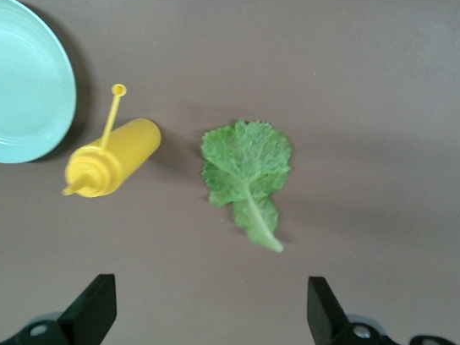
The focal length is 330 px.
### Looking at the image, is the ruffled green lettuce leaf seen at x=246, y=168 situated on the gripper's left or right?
Right.

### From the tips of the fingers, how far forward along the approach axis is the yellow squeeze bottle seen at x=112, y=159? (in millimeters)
Around 127 millimeters.

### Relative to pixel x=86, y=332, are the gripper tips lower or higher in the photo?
Higher.

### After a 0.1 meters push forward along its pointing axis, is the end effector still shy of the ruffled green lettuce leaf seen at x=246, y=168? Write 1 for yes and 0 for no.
1

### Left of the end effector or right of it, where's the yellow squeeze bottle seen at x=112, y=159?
Left.

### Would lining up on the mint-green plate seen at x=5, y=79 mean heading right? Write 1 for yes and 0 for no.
0

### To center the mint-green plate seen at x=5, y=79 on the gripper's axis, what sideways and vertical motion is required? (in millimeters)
269 millimeters left and 137 millimeters up.

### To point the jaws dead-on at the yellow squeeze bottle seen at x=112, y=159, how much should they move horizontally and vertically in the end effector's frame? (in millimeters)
95 millimeters left and 50 millimeters up.

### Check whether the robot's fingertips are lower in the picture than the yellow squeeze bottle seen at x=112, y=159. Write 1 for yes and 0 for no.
1.

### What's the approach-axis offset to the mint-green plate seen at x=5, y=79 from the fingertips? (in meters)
Around 0.252 meters.

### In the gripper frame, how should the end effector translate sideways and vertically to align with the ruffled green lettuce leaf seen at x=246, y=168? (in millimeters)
25 millimeters right and 27 millimeters up.

